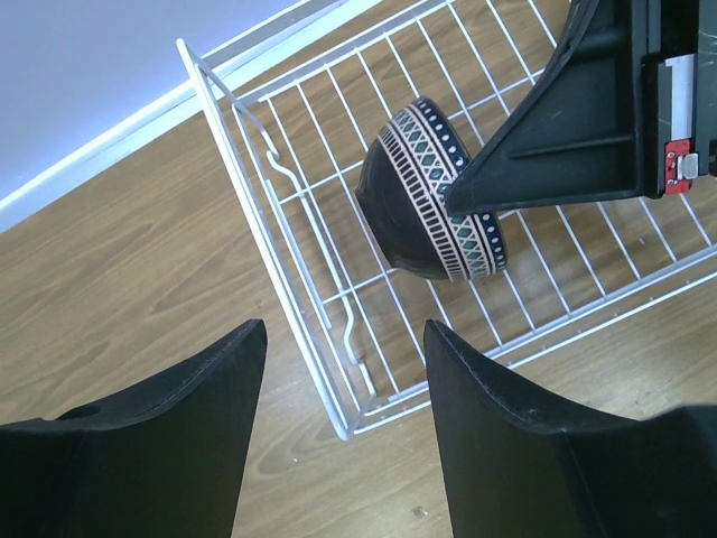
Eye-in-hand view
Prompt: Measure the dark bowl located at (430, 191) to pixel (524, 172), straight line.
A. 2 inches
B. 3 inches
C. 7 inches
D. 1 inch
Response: A

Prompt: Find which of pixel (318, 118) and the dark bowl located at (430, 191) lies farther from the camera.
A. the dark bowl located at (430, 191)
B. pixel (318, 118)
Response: B

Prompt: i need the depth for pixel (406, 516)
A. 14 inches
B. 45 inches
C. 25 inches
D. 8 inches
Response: A

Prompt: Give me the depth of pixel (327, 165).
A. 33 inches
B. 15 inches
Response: B

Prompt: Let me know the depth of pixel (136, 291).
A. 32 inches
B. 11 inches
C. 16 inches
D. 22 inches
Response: C

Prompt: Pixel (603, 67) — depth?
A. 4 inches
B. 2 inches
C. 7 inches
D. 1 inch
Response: C

